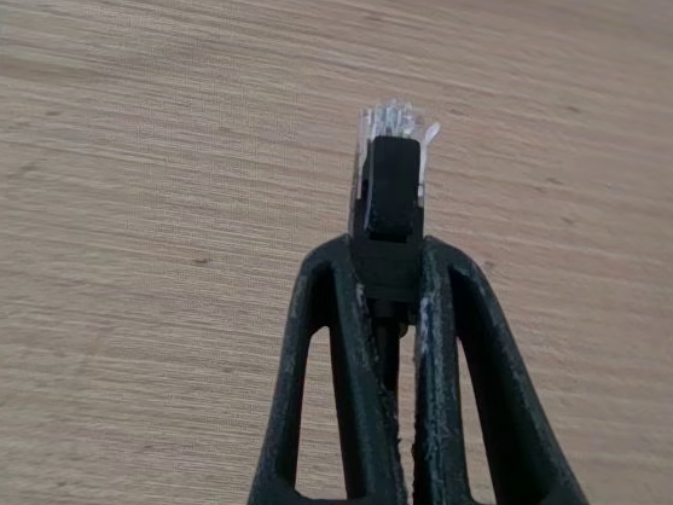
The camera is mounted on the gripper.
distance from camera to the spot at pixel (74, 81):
0.220 meters
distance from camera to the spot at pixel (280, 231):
0.207 meters
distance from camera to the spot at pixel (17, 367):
0.182 meters
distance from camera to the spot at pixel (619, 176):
0.225 meters
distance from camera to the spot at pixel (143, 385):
0.181 meters
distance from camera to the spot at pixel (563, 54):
0.241 meters
